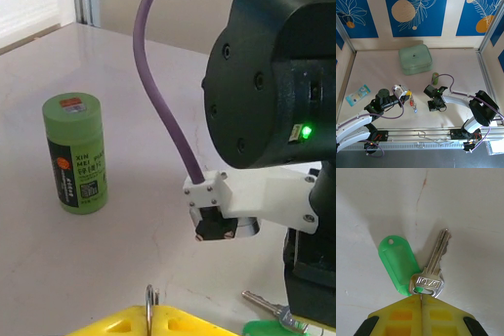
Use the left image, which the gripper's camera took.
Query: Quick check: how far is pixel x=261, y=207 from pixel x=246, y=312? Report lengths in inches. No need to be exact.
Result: approximately 5 in
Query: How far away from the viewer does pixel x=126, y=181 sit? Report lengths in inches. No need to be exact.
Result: approximately 16 in
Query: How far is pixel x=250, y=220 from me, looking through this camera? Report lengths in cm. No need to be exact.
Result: approximately 24 cm
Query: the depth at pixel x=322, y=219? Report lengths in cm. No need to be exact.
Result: approximately 21 cm
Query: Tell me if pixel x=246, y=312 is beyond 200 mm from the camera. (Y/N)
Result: Y
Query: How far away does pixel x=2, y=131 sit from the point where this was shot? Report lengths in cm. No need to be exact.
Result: approximately 48 cm
